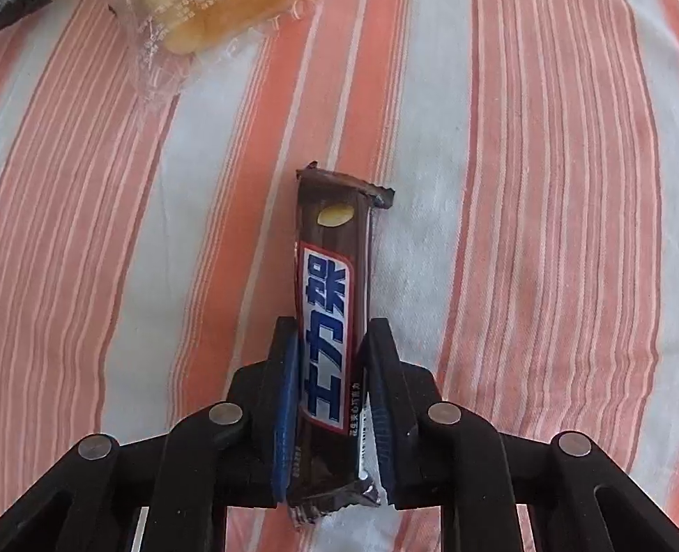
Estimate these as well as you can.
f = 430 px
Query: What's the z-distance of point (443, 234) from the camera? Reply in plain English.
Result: The depth is 13.0 cm.
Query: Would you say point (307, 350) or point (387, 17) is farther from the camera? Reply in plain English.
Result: Point (387, 17) is deeper.
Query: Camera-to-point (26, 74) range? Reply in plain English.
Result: Maybe 14.6 cm.
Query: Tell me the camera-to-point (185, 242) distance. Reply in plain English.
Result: Around 13.3 cm.
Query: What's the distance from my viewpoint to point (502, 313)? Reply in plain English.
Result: Depth: 12.6 cm.
